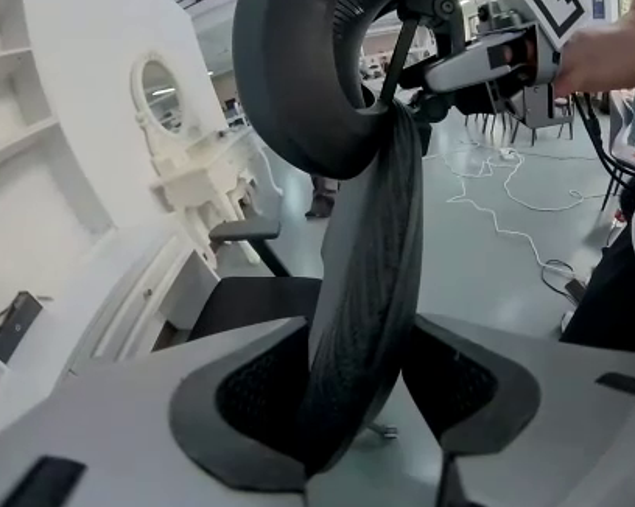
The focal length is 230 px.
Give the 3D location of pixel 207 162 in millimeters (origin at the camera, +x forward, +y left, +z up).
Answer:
(1301, 676, 519)

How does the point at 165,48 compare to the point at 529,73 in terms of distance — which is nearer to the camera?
the point at 529,73

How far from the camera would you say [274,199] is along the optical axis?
2357mm

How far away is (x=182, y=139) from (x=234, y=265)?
103.1 cm

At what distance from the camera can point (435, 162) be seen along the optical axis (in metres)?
2.026

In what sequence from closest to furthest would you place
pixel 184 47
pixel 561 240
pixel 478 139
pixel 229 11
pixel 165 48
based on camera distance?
pixel 561 240 < pixel 165 48 < pixel 184 47 < pixel 478 139 < pixel 229 11

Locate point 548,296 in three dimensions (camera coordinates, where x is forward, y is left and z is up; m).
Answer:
(0.843, -1.105, -0.278)

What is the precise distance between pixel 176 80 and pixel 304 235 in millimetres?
1635

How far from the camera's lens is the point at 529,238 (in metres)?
1.080

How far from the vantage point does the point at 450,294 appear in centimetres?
110.6

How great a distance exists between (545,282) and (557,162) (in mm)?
1528

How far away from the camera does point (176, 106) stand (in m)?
1.560

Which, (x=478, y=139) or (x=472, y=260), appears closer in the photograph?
(x=472, y=260)

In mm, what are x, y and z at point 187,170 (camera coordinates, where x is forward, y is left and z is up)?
(1298, 802, 468)

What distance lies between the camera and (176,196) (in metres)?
1.387

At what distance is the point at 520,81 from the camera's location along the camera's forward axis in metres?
0.143

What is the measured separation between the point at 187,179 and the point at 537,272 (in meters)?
2.050

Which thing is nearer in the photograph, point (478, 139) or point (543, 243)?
point (543, 243)

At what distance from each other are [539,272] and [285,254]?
62.78 inches

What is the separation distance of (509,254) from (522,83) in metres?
1.308

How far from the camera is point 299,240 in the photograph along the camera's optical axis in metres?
1.785

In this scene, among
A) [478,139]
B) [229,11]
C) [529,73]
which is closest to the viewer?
[529,73]

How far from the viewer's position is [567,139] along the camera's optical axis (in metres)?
1.544
